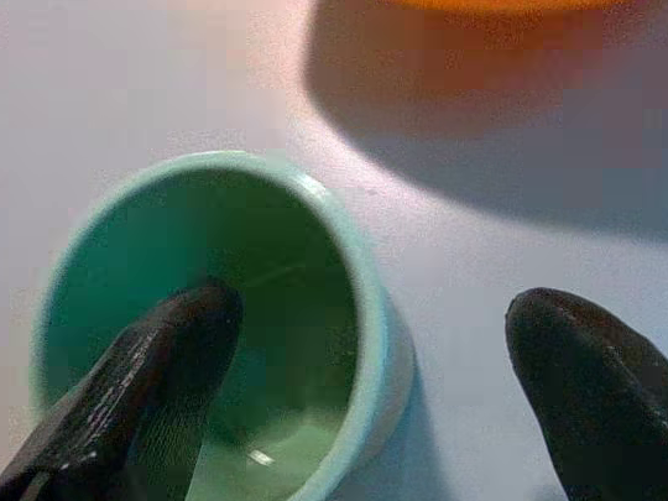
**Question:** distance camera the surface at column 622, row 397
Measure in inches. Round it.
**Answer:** About 3 inches

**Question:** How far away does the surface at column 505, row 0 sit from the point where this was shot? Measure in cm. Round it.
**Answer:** About 13 centimeters

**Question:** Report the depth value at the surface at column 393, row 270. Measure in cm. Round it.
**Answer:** About 18 centimeters

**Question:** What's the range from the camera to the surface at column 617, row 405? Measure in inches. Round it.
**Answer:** About 3 inches

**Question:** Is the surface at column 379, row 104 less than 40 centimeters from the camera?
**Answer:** Yes

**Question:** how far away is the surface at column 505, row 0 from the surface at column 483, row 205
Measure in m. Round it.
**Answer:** About 0.07 meters

